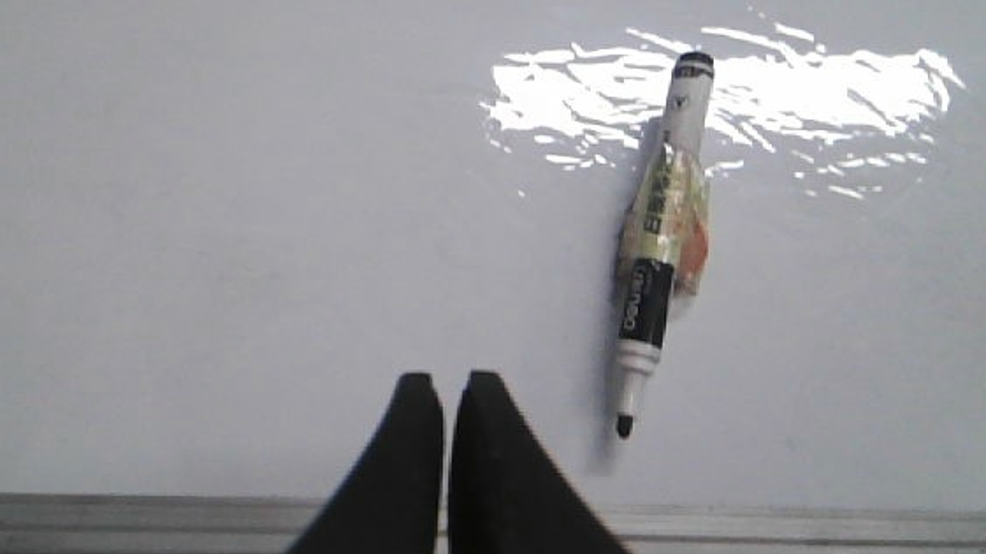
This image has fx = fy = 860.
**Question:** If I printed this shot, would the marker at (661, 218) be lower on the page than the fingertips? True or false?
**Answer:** False

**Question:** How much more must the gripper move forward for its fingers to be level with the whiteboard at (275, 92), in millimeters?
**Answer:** 227 mm

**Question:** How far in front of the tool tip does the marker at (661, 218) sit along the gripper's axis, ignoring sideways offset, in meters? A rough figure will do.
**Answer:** 0.17 m

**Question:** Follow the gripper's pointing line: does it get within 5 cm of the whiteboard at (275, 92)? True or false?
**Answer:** False

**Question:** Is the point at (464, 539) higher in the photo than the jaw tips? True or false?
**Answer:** False

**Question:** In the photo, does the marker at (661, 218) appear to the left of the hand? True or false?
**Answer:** False

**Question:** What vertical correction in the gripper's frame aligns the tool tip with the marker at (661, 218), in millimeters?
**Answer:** 40 mm down

